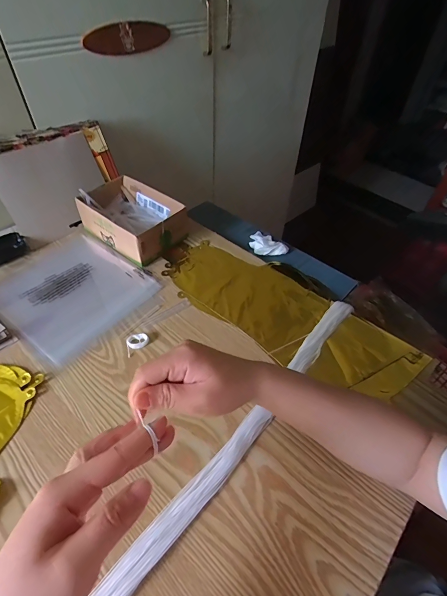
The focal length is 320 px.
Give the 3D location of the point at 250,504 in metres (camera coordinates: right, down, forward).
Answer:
(0.029, 0.222, 0.347)

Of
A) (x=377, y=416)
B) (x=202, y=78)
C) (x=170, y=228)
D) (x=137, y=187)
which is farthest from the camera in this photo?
(x=202, y=78)

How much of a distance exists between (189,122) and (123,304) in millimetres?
684

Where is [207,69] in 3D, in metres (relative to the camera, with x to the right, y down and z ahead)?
(-0.041, -0.589, 0.833)

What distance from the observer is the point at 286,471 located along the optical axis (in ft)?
1.218

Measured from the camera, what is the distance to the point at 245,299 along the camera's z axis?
0.539 m

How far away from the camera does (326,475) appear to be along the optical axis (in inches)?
14.60

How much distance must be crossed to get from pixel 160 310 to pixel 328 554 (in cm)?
37.7

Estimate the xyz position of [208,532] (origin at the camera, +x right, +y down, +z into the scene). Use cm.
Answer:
(-1.6, 24.1, 33.1)

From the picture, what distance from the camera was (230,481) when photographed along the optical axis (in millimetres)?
362

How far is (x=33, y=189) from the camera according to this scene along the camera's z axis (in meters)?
0.619

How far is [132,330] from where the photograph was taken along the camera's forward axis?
49.9cm

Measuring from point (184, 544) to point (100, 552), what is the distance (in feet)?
0.638

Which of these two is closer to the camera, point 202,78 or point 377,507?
point 377,507

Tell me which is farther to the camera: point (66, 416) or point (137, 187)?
point (137, 187)

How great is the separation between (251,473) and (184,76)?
94.3 centimetres

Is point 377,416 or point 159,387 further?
point 377,416

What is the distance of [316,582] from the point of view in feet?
1.005

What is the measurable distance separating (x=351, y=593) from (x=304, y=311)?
34.0cm

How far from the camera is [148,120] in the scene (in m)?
0.959

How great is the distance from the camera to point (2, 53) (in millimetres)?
536

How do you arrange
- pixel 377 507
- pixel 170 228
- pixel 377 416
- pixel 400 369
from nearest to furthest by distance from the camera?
pixel 377 416, pixel 377 507, pixel 400 369, pixel 170 228

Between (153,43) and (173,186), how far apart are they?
0.447 m
